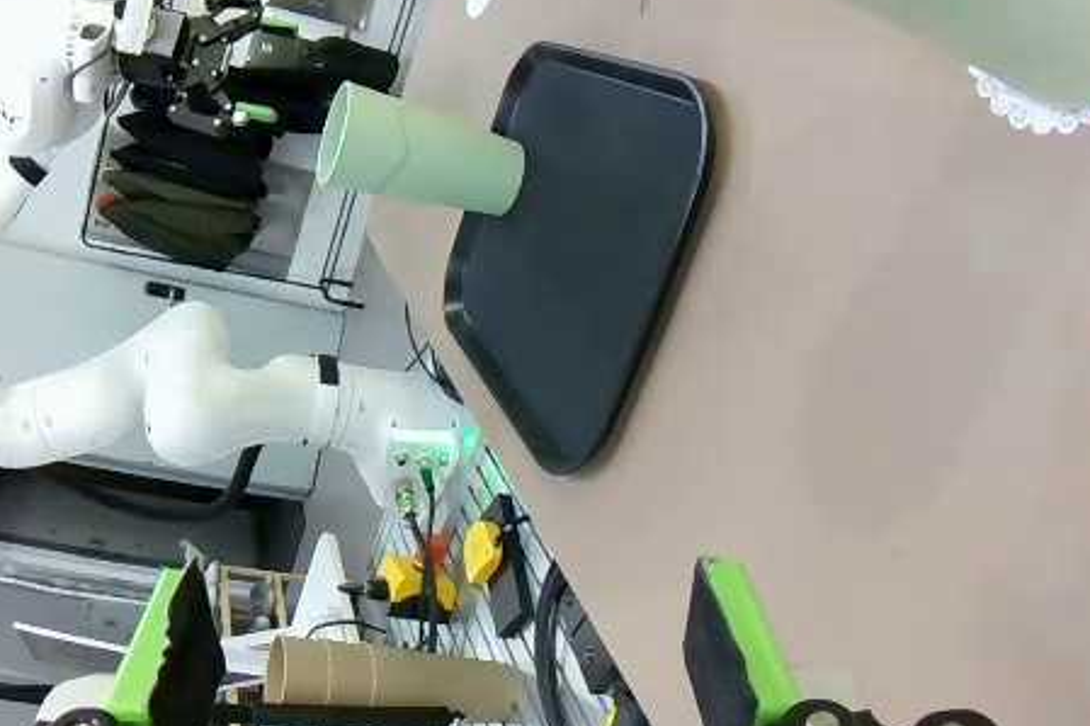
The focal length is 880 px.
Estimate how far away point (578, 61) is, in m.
0.642
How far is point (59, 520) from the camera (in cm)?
537.0
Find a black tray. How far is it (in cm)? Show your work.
Location: (557, 285)
Edge pixels: (514, 425), (631, 64)
Span in pixels = sqrt((631 - 514)^2 + (425 - 64)^2) = 379 px
True span ≈ 26.5 cm
Depth = focal length * true span / span in pixels = 880 * 26.5 / 379 = 61.5 cm
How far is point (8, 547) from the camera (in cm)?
502.8
